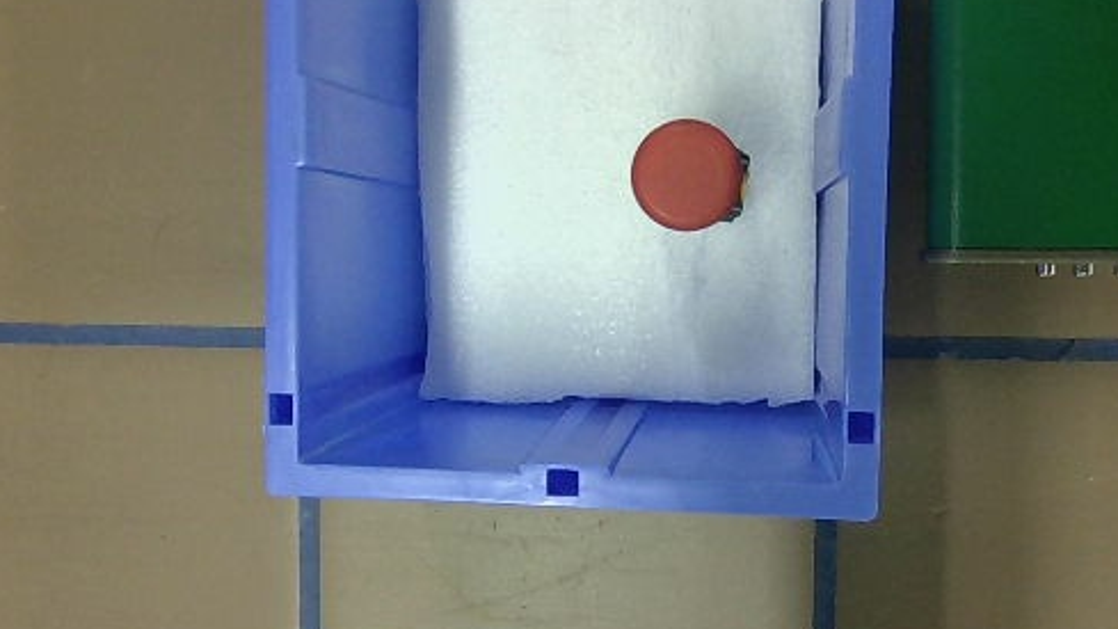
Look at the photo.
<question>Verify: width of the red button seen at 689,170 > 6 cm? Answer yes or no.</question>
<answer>No.</answer>
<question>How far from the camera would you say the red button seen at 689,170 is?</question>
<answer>362 mm.</answer>
